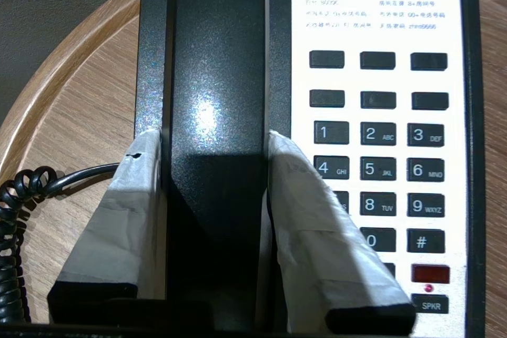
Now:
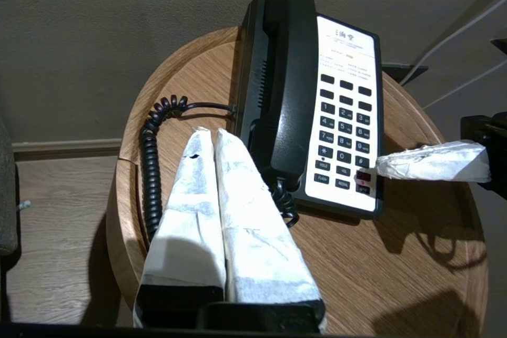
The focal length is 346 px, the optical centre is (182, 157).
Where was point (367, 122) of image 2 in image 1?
[437, 141]
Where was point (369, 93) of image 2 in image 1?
[442, 63]
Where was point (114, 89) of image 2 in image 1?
hidden
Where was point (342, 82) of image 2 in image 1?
[365, 57]
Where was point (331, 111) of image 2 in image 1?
[340, 137]
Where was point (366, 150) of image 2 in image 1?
[436, 210]
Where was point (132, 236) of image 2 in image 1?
out of view
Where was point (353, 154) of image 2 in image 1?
[401, 228]
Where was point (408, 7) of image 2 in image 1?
out of view
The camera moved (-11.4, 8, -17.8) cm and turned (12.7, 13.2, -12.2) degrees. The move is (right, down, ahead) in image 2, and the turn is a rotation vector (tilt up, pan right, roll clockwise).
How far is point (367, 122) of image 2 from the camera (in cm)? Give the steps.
Match in image 1: (437, 141)
Lens distortion: small
Without the rotation = (437, 141) rotated by (-12.7, -13.2, 12.2) degrees = (326, 257)
Parallax in y = 257 − 122 = 135 px
Pixels from centre = 257 − 157 = 100 px
Depth = (focal length × move down − pixels from centre × move ahead) ÷ parallax = (346 × 8 − 100 × (-17.8)) ÷ 135 = (2768 − (-1780)) ÷ 135 = 4548 ÷ 135 = 33.7 cm
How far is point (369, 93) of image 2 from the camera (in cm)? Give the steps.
Match in image 1: (442, 63)
Lens distortion: small
Without the rotation = (442, 63) rotated by (-12.7, -13.2, 12.2) degrees = (335, 189)
Parallax in y = 189 − 93 = 96 px
Pixels from centre = 189 − 157 = 32 px
Depth = (focal length × move down − pixels from centre × move ahead) ÷ parallax = (346 × 8 − 32 × (-17.8)) ÷ 96 = (2768 − (-569.6)) ÷ 96 = 3337.6 ÷ 96 = 34.8 cm
